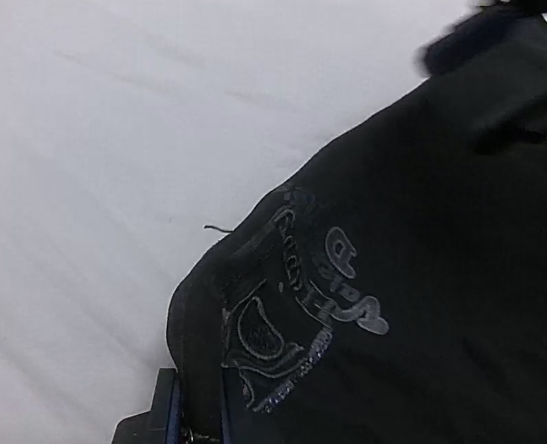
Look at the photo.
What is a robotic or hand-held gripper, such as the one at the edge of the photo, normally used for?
It is normally used for grasping and moving objects.

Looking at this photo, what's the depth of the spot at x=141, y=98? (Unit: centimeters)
25

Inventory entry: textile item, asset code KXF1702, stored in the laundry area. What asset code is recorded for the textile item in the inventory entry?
The recorded asset code is KXF1702.

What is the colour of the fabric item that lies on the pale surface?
Black or very dark grey.

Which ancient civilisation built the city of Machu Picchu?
Machu Picchu was built by the Inca civilisation in the fifteenth century.

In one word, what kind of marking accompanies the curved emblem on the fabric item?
Lettering

